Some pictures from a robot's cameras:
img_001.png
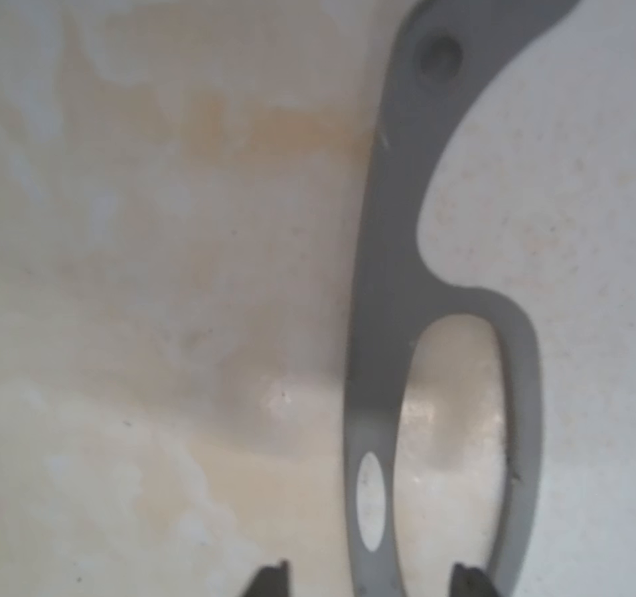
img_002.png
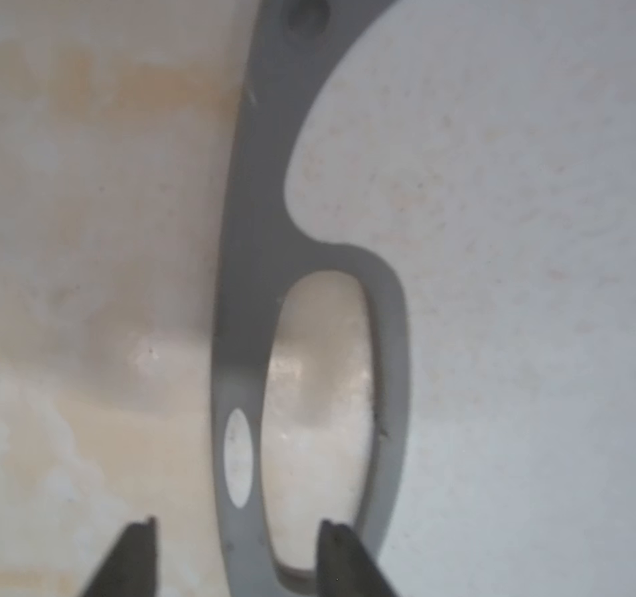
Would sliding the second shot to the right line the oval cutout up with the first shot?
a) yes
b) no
a)
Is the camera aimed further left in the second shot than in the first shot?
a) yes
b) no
b)
